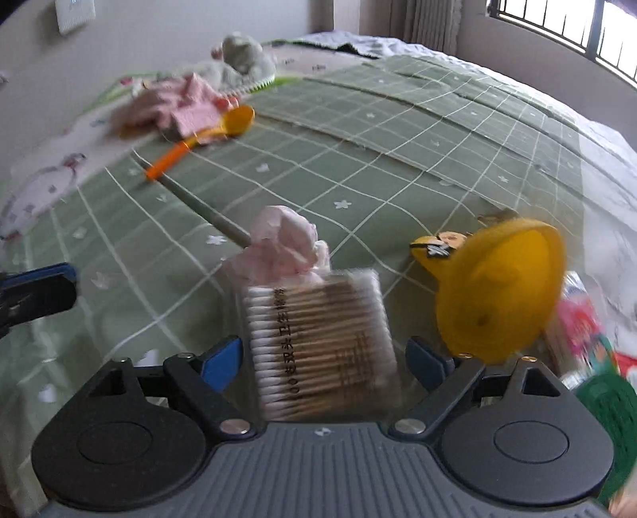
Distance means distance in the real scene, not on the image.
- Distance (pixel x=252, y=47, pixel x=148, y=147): 14 inches
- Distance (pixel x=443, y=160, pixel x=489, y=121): 9 inches
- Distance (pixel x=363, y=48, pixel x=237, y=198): 31 inches
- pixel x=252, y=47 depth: 19 inches
